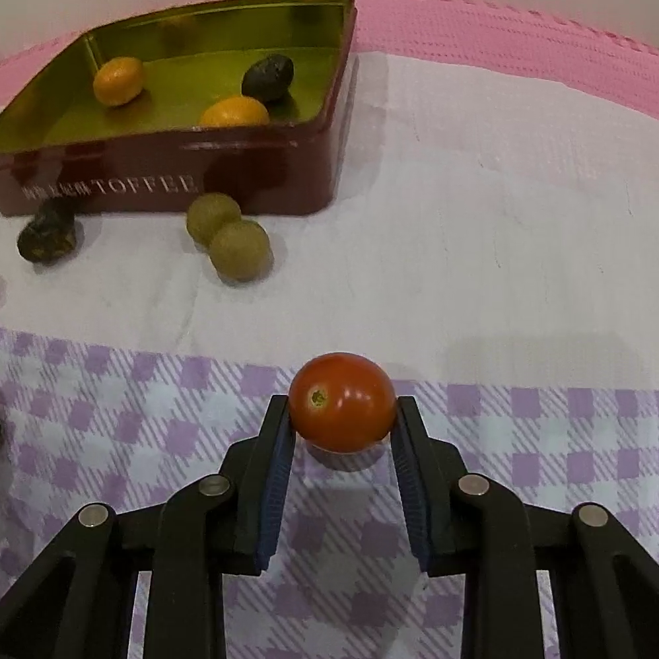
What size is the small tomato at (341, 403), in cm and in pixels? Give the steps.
Physical span ≈ 2.9 cm
Edge pixels: (288, 403), (396, 403)
Span in the image = 396 - 288 = 108 px
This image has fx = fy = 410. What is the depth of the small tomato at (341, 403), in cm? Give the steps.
Distance = focal length · physical span / span in the image = 410 · 2.9 / 108 = 11.0 cm
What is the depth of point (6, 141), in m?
0.196
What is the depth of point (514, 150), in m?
0.213
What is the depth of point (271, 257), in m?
0.177
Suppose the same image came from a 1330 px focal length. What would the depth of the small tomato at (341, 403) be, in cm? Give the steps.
Distance = focal length · physical span / span in the image = 1330 · 2.9 / 108 = 35.7 cm
